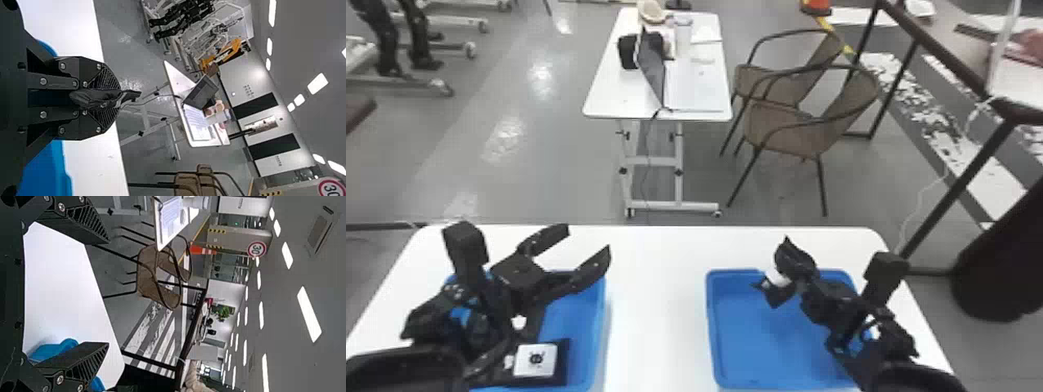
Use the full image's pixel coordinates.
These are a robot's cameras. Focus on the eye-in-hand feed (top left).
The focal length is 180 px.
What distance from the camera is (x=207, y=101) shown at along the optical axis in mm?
1451

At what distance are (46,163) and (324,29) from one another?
170.32 inches

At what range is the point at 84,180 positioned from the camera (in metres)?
0.32

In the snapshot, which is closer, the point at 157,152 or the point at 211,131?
the point at 211,131

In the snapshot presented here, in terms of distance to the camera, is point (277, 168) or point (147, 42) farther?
point (277, 168)

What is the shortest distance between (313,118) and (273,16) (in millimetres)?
3397

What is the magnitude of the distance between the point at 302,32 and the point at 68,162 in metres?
4.96

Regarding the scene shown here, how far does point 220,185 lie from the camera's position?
141.5 cm

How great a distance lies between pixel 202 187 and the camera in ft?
5.10

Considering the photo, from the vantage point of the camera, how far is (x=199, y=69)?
571.8cm

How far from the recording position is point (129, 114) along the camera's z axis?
5.847 ft

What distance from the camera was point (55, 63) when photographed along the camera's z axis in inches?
5.01

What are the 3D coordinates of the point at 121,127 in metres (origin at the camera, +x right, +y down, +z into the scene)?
(-0.490, 0.268, 1.590)

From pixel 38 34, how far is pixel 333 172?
8.61 m

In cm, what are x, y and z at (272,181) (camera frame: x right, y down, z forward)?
(447.2, 392.6, 815.4)

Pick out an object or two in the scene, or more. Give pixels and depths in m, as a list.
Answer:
- thin dark packet (91, 98): 0.144 m

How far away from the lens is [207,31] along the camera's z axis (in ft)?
16.03
